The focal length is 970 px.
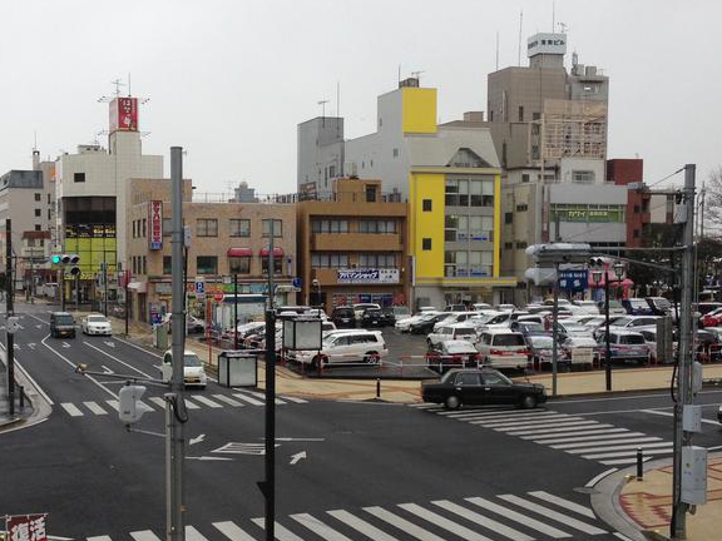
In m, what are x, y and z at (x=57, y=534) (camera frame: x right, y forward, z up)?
(-6.81, 20.96, -5.91)

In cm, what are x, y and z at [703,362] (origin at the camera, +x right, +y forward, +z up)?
(1932, 5609, -529)

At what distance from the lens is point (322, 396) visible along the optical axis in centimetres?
4449

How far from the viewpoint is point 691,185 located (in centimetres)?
2205

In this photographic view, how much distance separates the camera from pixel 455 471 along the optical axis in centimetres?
2867

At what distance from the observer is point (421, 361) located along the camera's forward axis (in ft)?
188

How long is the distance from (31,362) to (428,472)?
37270mm

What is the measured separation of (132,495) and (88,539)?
4132mm

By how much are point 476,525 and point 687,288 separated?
710cm

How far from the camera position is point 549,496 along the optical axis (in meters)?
25.7

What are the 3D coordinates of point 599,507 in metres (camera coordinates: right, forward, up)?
(6.03, 24.62, -6.02)

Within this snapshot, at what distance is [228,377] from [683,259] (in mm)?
11539

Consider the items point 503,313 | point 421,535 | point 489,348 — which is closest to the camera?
point 421,535

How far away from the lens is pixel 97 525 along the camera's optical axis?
2178 centimetres

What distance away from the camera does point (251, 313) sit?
7746cm

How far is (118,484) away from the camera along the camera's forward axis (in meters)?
26.1

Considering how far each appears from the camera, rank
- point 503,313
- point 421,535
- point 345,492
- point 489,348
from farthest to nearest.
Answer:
point 503,313 > point 489,348 > point 345,492 > point 421,535

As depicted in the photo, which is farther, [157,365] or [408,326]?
[408,326]

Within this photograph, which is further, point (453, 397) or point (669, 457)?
point (453, 397)

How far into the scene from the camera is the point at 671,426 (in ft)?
120

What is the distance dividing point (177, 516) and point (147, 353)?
49.4 m

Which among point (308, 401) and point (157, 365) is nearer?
point (308, 401)

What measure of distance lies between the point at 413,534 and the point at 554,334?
26149 millimetres
